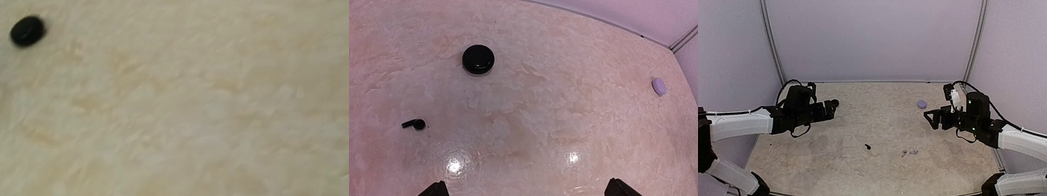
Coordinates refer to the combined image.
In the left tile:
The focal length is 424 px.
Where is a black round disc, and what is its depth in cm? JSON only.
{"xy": [26, 30], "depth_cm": 51.0}
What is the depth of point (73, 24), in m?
0.527
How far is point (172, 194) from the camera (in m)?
0.329
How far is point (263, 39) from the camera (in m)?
0.426
